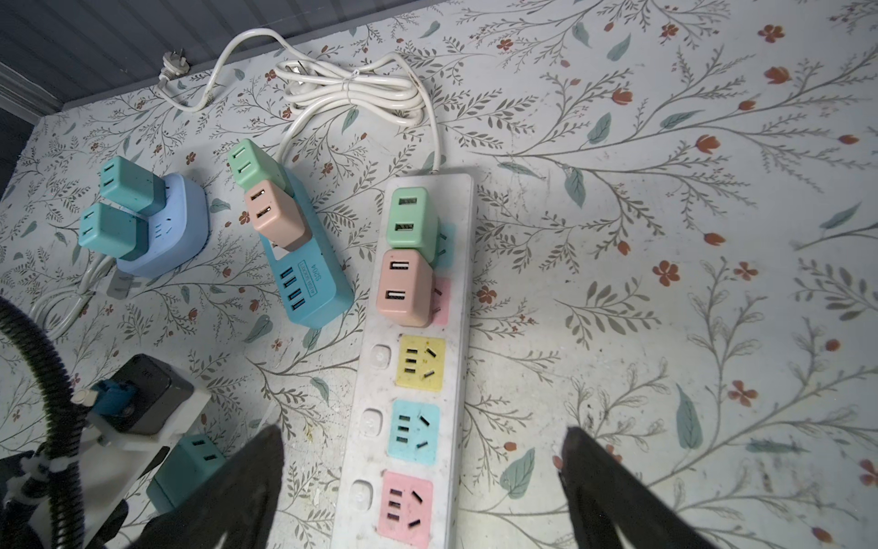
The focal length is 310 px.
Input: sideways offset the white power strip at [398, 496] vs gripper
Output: 1.4 centimetres left or so.
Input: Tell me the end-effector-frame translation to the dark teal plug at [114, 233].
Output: Move the gripper 29.8 centimetres left, 2.0 centimetres down and 22.4 centimetres forward.
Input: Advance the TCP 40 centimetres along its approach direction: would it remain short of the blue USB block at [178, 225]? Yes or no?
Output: no
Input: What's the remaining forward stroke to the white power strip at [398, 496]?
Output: Close to 5.4 centimetres.
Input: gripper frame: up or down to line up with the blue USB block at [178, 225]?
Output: Shift down.
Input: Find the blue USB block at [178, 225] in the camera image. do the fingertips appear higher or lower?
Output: The fingertips are lower in the camera image.
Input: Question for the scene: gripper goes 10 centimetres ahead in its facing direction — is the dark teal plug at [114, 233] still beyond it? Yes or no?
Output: yes
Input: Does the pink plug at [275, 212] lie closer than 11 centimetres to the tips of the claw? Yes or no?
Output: no
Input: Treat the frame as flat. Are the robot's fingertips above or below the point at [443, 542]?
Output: The robot's fingertips appear above the point at [443, 542] in the frame.
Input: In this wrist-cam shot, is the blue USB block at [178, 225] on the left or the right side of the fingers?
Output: Left, I think.
